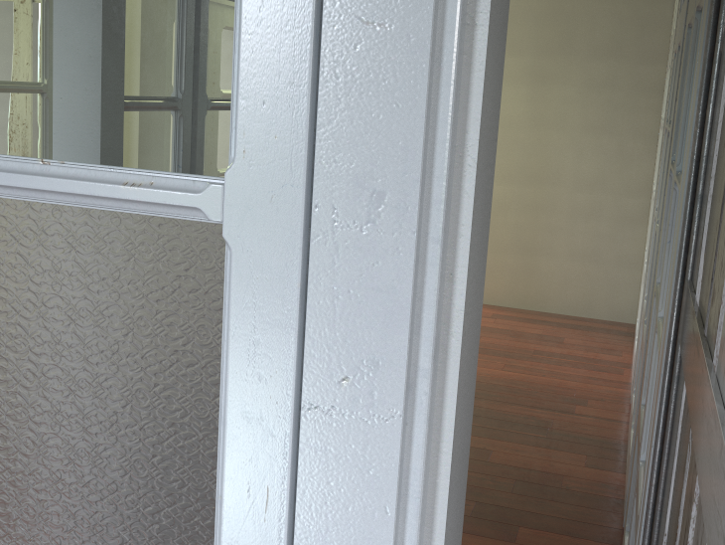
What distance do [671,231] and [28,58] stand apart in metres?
1.97

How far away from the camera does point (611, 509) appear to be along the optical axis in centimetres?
377

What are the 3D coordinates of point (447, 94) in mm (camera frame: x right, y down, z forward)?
(69, -144, 709)

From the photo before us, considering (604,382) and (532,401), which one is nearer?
(532,401)

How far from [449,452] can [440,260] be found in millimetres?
177

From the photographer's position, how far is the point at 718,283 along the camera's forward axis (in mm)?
1150

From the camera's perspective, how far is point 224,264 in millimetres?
814

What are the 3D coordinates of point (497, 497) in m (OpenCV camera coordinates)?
(0.58, 0.97, 3.83)

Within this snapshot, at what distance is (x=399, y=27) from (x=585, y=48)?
642 centimetres

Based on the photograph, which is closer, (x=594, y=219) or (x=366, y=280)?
(x=366, y=280)

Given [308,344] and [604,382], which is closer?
[308,344]

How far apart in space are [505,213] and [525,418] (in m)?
2.67

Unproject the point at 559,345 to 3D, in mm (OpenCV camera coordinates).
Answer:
(1401, 518, 6218)

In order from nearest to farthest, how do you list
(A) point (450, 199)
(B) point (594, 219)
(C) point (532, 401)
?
(A) point (450, 199)
(C) point (532, 401)
(B) point (594, 219)

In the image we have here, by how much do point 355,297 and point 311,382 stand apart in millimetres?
88

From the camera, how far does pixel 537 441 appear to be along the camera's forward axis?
4477 millimetres

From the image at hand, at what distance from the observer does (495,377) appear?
5435 mm

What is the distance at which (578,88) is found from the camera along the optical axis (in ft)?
22.2

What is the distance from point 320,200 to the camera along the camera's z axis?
29.4 inches

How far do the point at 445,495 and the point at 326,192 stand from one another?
29cm

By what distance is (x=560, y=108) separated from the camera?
6832 mm

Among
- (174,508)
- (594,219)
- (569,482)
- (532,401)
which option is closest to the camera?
(174,508)

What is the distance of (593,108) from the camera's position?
266 inches
